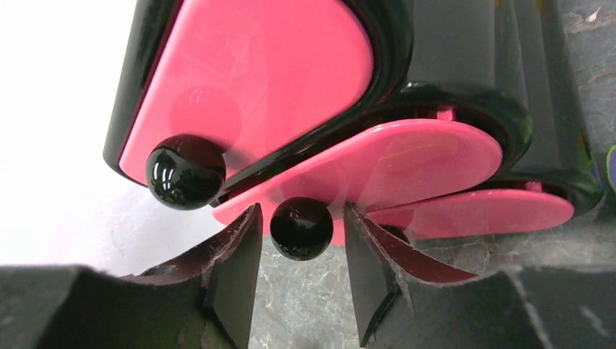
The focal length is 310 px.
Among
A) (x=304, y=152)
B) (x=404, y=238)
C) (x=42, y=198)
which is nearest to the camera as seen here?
(x=304, y=152)

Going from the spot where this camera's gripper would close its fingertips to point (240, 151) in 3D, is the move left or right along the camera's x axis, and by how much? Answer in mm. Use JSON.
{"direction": "left", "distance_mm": 25}

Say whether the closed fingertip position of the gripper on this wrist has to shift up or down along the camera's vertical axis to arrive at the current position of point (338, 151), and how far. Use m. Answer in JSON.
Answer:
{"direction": "up", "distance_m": 0.025}

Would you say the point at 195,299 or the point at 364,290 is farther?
the point at 364,290

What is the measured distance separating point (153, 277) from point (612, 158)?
167mm

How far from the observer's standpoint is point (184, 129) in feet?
0.39

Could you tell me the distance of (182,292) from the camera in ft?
0.18

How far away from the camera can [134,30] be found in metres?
0.09

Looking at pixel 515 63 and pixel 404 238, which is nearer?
pixel 515 63

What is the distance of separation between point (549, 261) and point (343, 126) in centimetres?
12.4

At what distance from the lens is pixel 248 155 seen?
127 millimetres

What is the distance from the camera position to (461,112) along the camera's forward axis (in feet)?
0.28

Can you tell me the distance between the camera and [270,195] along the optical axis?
0.15 meters

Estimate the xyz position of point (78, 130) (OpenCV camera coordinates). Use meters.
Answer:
(-0.283, -0.056, 0.387)

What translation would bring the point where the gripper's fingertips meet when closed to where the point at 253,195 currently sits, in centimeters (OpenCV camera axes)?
(-2.4, -0.7, 0.4)

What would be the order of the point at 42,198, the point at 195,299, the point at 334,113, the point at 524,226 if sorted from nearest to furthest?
the point at 195,299 → the point at 334,113 → the point at 524,226 → the point at 42,198

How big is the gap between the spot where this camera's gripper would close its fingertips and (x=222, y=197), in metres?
0.05

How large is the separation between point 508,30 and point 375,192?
7.2cm

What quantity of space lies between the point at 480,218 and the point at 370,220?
0.06 metres

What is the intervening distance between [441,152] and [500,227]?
0.259 ft

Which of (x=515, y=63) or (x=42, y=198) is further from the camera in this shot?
(x=42, y=198)

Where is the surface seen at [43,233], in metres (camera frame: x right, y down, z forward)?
(-0.334, 0.073, 0.395)

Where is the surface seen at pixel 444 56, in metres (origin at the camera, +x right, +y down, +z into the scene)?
(0.036, -0.032, 0.083)

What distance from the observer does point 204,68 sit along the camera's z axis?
0.285 feet

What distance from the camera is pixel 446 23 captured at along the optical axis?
0.09 meters

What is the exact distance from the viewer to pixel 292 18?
6.8cm

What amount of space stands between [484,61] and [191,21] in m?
0.08
